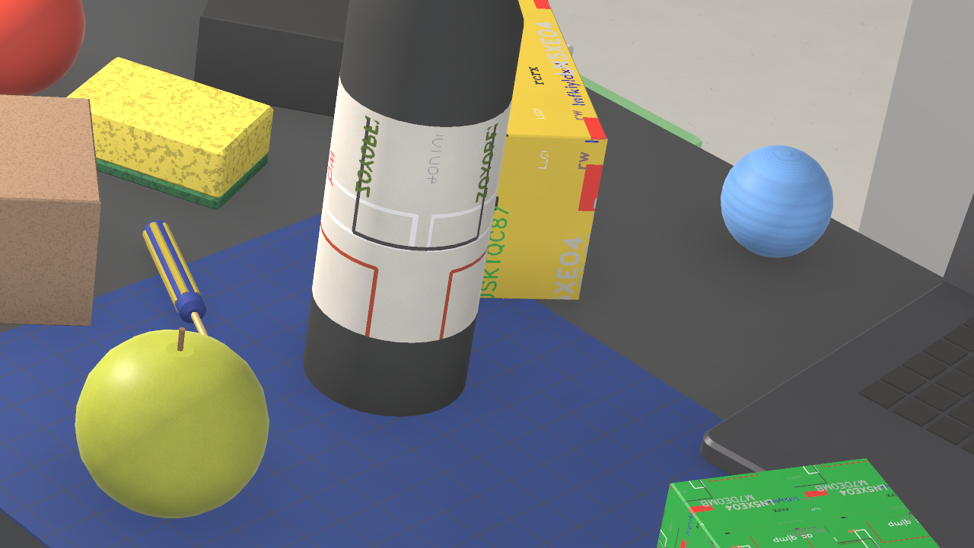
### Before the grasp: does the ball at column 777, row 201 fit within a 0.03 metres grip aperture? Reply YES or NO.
NO.

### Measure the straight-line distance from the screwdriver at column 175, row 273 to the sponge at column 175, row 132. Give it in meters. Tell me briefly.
About 0.10 metres, straight-line.

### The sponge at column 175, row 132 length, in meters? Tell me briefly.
Maybe 0.09 metres.

